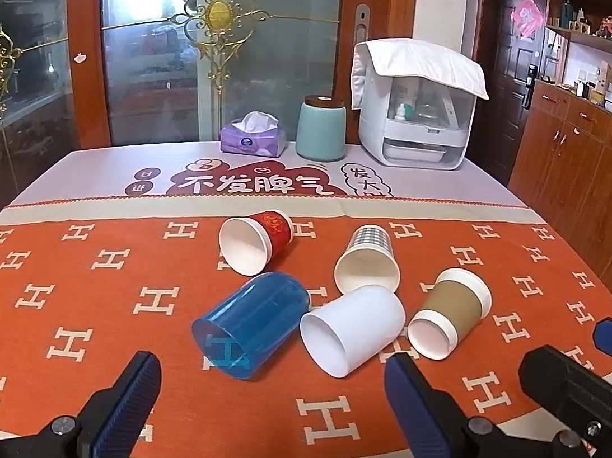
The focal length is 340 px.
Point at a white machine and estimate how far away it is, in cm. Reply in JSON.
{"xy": [417, 103], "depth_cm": 69.3}
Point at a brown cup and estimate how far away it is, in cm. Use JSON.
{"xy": [449, 319], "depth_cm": 30.6}
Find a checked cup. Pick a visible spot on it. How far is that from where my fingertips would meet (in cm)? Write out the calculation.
Where the fingertips would meet: at (273, 347), depth ≈ 13.1 cm
Checked cup: at (367, 259), depth ≈ 37.6 cm
Ahead = object depth − fingertip depth = 37.6 − 13.1 = 24.5 cm
Right of the fingertips ≈ 10.4 cm
Down from the fingertips ≈ -3.3 cm
Straight-line distance = √(ahead² + right² + down²) = √(24.5² + 10.4² + (-3.3)²) = 26.8 cm
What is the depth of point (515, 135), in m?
2.518
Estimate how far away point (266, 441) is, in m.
0.260
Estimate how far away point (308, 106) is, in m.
0.707
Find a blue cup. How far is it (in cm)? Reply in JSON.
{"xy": [251, 332], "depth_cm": 29.0}
